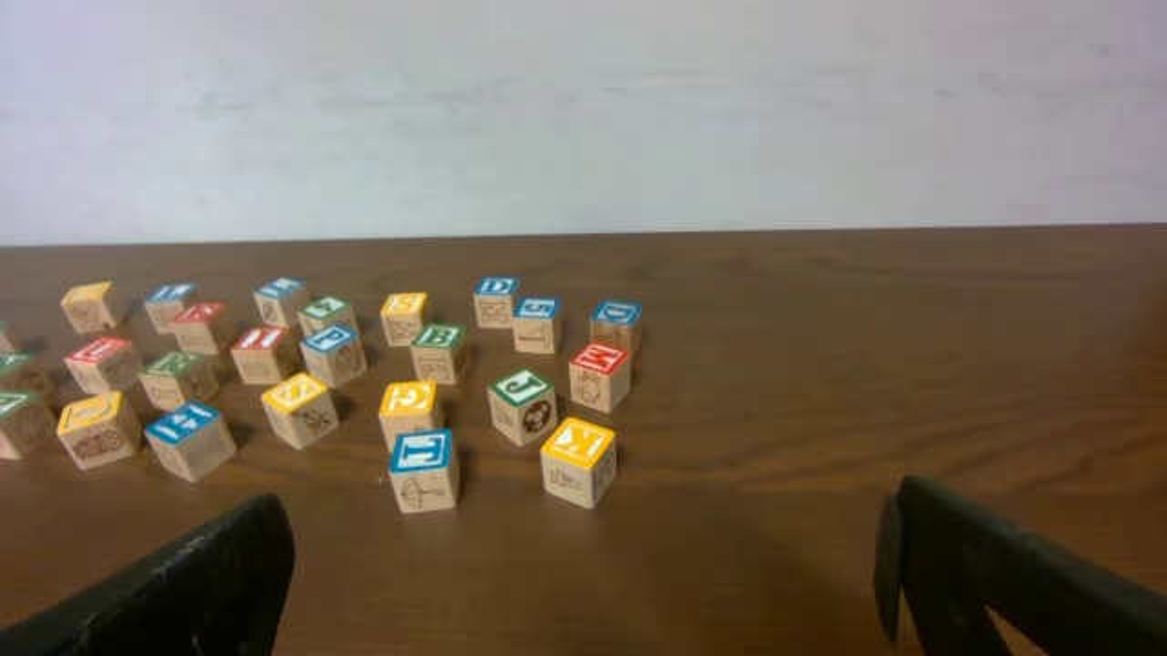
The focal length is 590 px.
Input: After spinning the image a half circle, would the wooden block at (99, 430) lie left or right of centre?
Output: right
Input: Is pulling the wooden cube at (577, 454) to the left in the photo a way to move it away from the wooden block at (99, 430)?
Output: no
